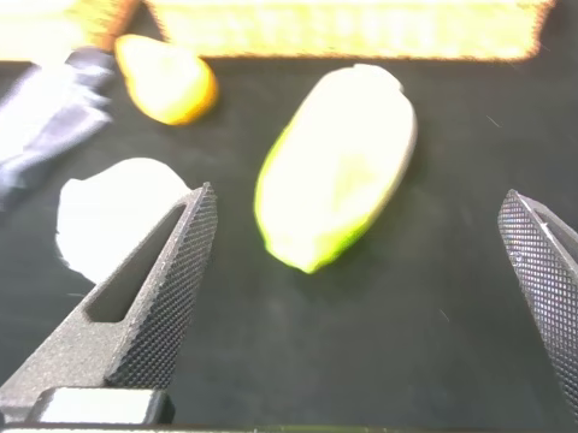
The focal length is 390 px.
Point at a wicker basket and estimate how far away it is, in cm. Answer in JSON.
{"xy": [418, 29], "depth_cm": 37.3}
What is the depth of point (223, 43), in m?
0.424
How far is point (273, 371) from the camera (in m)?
0.268
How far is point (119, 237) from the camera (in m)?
0.310
